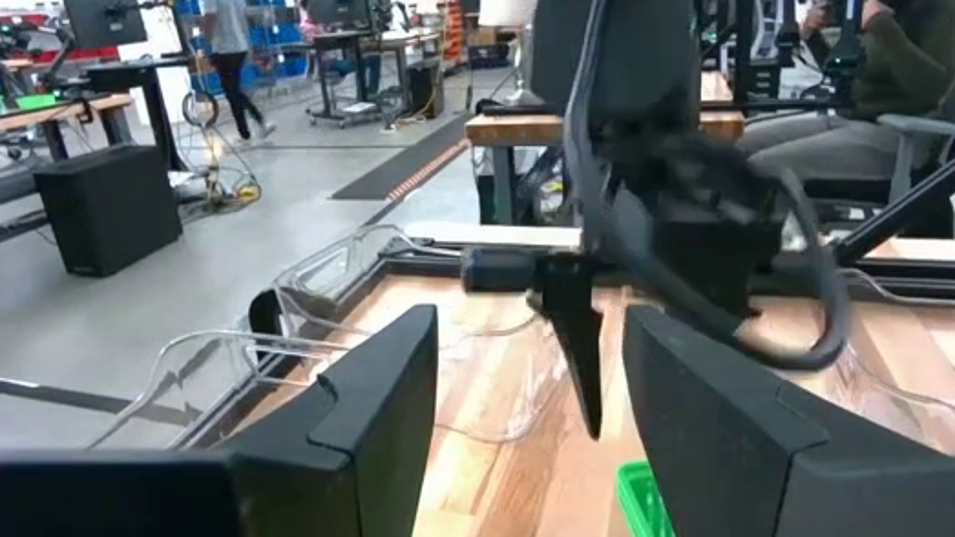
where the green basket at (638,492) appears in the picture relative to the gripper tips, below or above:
below
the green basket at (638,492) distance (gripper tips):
267 millimetres
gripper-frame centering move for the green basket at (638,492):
75 millimetres right / 196 millimetres down
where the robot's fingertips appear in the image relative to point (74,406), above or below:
above
